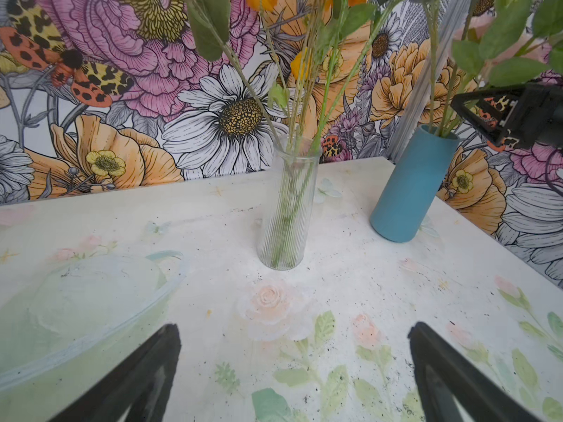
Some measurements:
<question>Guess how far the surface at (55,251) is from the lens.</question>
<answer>38.8 centimeters.</answer>
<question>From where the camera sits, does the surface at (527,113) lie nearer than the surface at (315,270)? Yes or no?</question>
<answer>Yes.</answer>
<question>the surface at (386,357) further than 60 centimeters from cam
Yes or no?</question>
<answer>No.</answer>
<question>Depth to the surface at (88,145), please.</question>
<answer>46.9 centimeters.</answer>
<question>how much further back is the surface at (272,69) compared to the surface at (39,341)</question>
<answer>21.8 centimeters.</answer>
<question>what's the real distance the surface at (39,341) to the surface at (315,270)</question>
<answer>36.5 centimeters.</answer>
